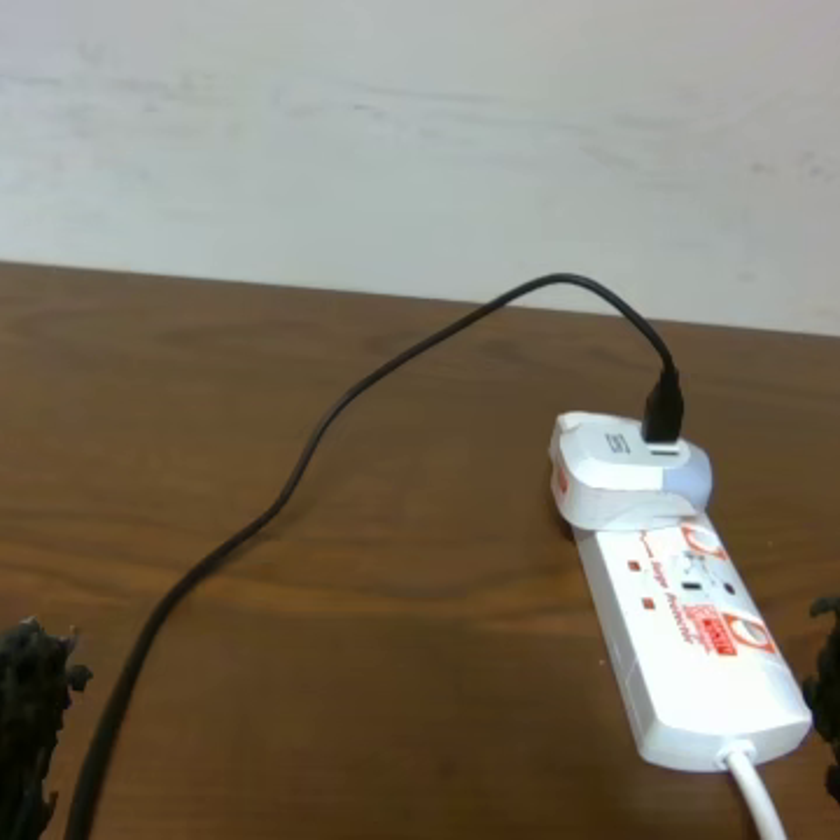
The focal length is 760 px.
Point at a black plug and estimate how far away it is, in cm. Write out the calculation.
Pixel: (666, 400)
Edges: (662, 369), (662, 442)
Apparent size = 442 − 369 = 73 px
Actual size ≈ 3.5 cm
Distance = focal length × actual size ÷ apparent size = 760 × 3.5 ÷ 73 = 36.4 cm
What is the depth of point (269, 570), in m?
0.340
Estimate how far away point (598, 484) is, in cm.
34.2
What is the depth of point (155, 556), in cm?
34.1
